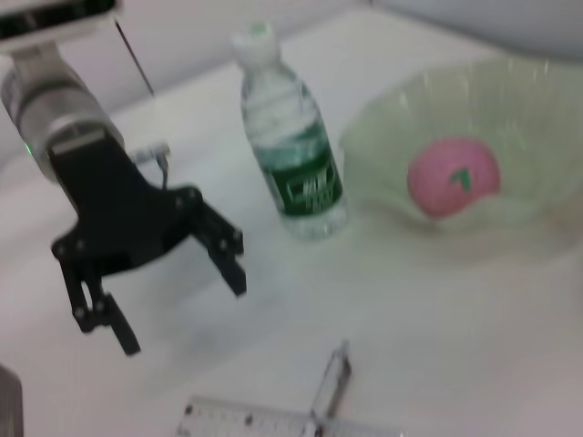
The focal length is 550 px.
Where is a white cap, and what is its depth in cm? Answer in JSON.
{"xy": [256, 45], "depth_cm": 36.9}
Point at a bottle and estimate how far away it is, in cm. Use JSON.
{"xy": [282, 118], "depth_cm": 39.9}
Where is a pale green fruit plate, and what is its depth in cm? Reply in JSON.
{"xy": [519, 105], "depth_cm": 49.0}
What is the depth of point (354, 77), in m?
0.685
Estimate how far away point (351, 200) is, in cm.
49.2
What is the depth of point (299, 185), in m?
0.422
